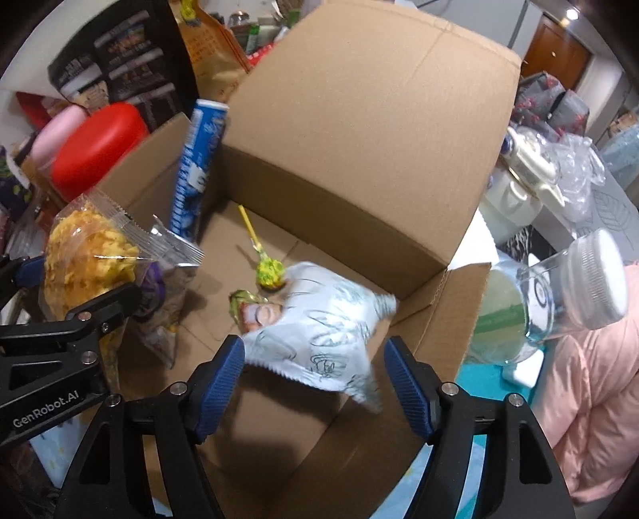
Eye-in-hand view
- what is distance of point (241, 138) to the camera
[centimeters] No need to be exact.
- 18 cm.
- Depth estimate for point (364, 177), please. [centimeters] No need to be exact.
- 16 cm.
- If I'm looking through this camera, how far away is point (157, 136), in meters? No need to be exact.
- 0.15 m.
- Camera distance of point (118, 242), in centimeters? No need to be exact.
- 10 cm.
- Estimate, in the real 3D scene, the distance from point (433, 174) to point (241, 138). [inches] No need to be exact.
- 6 in.
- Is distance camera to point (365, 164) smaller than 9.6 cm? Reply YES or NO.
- NO.
